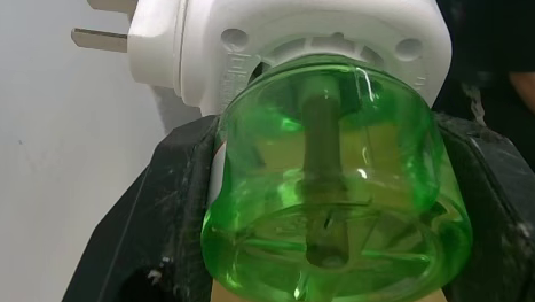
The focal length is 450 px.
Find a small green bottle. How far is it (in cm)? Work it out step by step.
Position in the image: (335, 216)
Edge pixels: (212, 167), (463, 207)
Apparent size = sqrt((463 - 212)**2 + (207 - 167)**2) = 254 px
Actual size ~ 3.9 cm
Distance = focal length * actual size / apparent size = 450 * 3.9 / 254 = 6.9 cm
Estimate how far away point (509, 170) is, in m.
0.07
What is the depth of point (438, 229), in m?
0.07
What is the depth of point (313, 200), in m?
0.06
